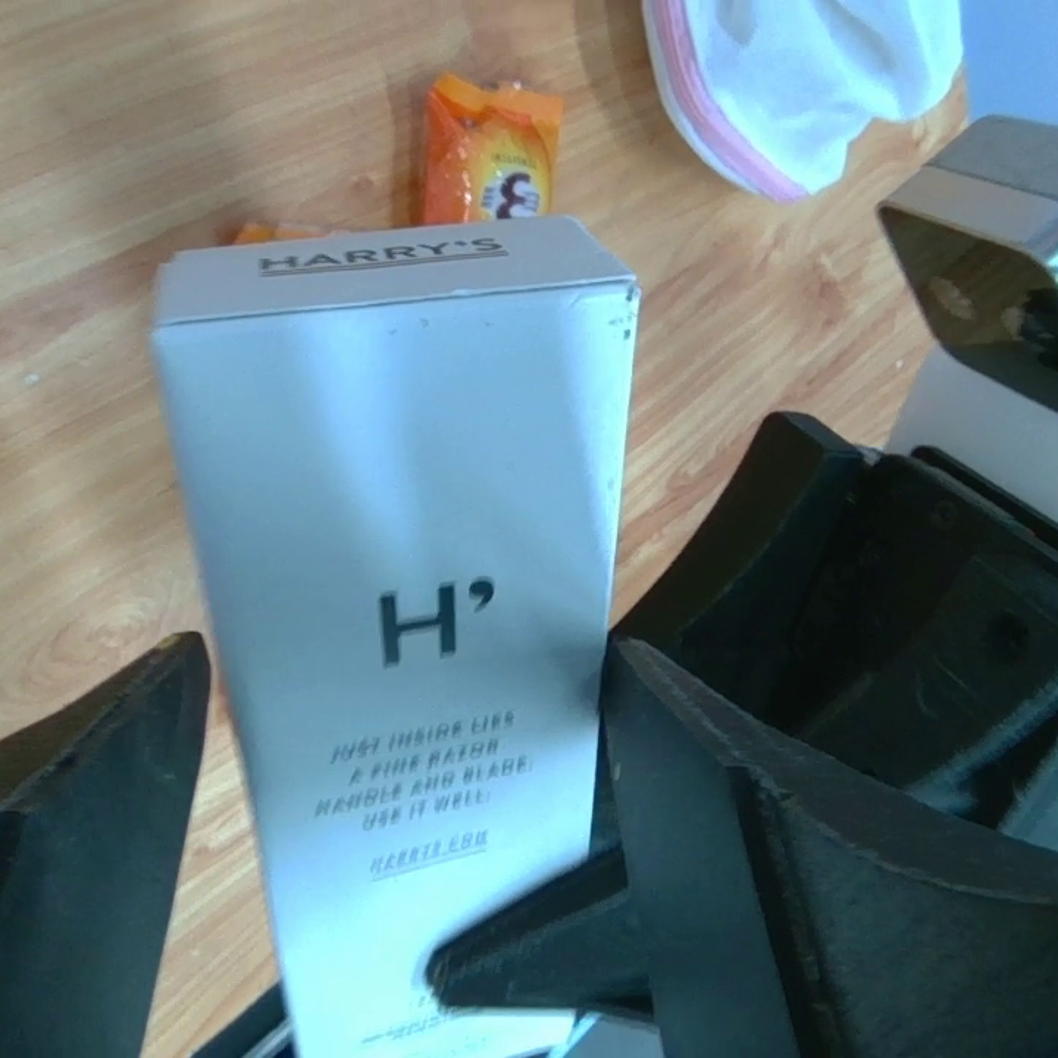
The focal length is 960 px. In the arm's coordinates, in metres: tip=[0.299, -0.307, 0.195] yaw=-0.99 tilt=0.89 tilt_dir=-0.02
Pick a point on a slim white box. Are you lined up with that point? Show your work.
Slim white box: pixel (398, 440)
Spot straight below the gripper: (406, 659)
Gap right in the picture ≈ -0.016 m
Gap up in the picture ≈ 0.036 m
Picture right, in the arm's axes = (cos(yaw), sin(yaw)) = (cos(-0.99), sin(-0.99)) = (0.549, -0.836)
Picture up, in the arm's axes = (-sin(yaw), cos(yaw)) = (0.836, 0.549)
Move = gap right * picture right + gap up * picture up = -0.016 * (0.549, -0.836) + 0.036 * (0.836, 0.549) = (0.021, 0.033) m
Goal = tip + move = (0.299, -0.307) + (0.021, 0.033) = (0.320, -0.274) m
Length of the move = sqrt(0.021^2 + 0.033^2) = 0.039 m
Lined up (within 0.02 m)? 0.039 >= 0.02, so no
